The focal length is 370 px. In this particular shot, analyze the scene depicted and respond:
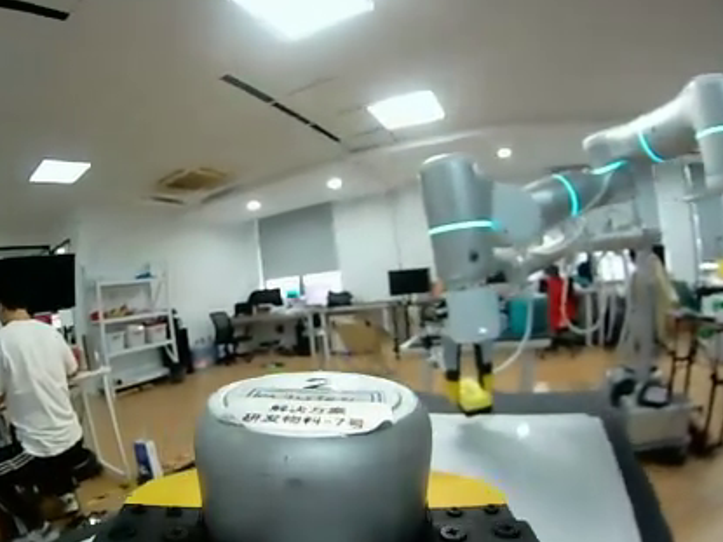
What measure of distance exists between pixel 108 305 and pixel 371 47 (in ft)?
14.21

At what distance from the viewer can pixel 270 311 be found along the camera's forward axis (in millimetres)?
5621

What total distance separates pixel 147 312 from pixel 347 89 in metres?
3.81

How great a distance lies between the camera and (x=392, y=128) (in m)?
3.60

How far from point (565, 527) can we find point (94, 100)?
10.508 ft

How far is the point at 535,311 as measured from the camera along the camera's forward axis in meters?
1.60

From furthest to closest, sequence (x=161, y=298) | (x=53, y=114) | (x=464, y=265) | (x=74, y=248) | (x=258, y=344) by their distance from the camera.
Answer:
1. (x=258, y=344)
2. (x=161, y=298)
3. (x=74, y=248)
4. (x=53, y=114)
5. (x=464, y=265)

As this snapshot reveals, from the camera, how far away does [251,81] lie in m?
2.44

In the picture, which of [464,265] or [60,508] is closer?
[464,265]

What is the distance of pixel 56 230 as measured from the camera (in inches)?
158.75

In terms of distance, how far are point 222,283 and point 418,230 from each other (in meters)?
3.21

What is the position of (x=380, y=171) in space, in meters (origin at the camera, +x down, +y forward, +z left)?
(-1.320, 4.781, -0.269)

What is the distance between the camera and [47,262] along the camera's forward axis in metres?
1.65

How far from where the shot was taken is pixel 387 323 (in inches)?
206.73

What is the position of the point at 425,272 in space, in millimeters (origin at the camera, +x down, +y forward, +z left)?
(15, 5067, -893)

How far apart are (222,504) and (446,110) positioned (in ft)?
12.41

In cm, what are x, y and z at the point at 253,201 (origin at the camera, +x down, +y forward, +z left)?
(-106.1, 525.7, 157.6)

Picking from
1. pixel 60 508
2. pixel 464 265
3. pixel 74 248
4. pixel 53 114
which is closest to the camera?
pixel 464 265

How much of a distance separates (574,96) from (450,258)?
3.51 metres

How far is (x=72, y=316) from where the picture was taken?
147.64 inches

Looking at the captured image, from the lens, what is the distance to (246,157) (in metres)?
3.87

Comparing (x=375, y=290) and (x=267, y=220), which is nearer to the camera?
(x=375, y=290)

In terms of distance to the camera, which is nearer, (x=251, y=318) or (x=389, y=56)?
(x=389, y=56)
